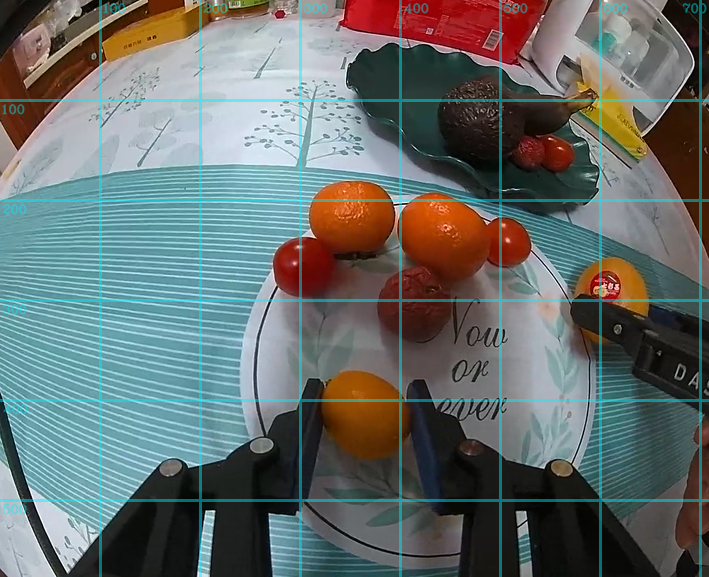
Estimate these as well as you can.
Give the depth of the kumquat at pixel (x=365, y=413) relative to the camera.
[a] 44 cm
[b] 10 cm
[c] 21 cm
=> b
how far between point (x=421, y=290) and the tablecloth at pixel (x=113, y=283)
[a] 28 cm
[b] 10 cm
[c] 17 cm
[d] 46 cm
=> c
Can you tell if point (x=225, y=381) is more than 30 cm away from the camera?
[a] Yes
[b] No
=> b
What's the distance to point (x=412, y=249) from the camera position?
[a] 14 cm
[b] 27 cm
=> a
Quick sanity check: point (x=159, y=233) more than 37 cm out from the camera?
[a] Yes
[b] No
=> b
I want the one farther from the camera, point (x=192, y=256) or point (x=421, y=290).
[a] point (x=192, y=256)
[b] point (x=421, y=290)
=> a
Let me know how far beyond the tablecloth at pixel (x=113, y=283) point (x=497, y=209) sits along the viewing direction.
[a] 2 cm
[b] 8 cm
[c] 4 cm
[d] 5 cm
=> d
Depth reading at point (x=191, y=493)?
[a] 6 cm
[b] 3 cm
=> a
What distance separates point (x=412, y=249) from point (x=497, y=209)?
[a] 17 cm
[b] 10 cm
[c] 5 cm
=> b
